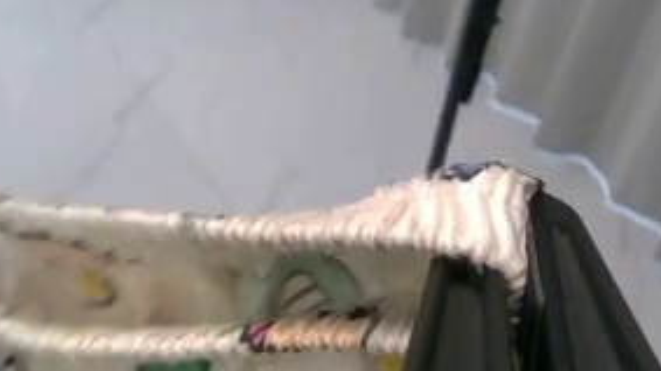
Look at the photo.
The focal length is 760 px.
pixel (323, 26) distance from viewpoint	2.09m.
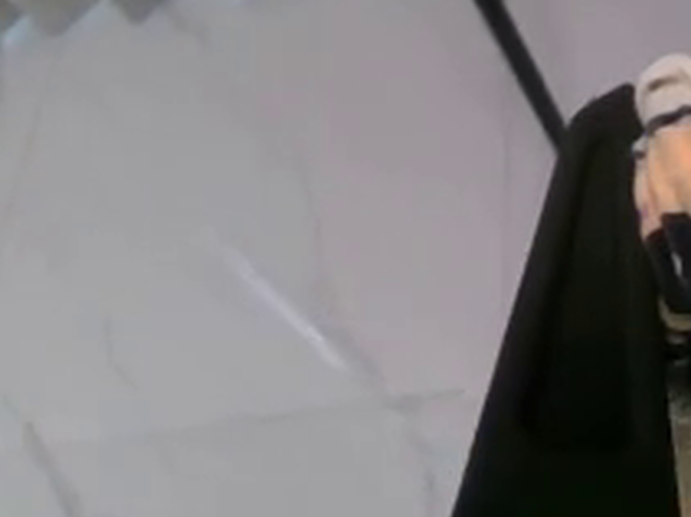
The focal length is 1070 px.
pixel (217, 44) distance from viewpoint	1.72m.
